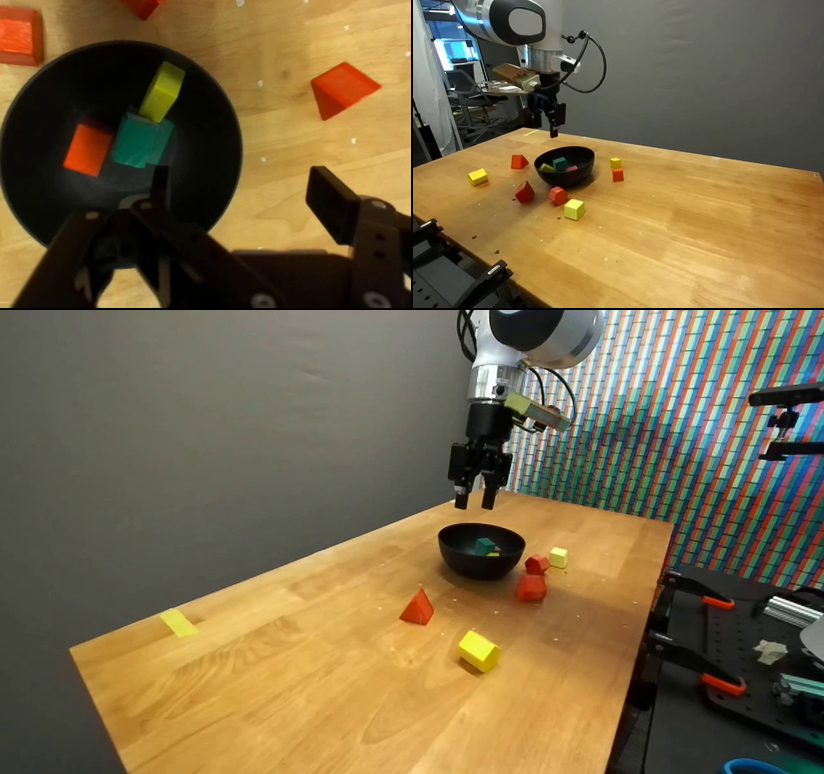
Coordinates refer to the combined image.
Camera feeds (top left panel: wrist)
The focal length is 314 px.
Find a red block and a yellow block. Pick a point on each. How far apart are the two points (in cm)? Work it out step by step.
Red block: at (87, 149), depth ≈ 23.7 cm
Yellow block: at (164, 90), depth ≈ 21.6 cm
Offset in the image plane ≈ 7.2 cm
Depth offset = 23.7 - 21.6 = 2.1 cm
Straight-line distance = sqrt(offset in the image plane^2 + depth offset^2) = sqrt(7.2^2 + 2.1^2) = 7.5 cm
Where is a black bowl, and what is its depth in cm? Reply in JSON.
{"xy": [207, 188], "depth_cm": 27.2}
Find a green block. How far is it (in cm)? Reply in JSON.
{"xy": [137, 139], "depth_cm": 22.0}
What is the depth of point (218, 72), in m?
0.284
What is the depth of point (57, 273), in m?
0.084
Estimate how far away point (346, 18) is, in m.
0.295
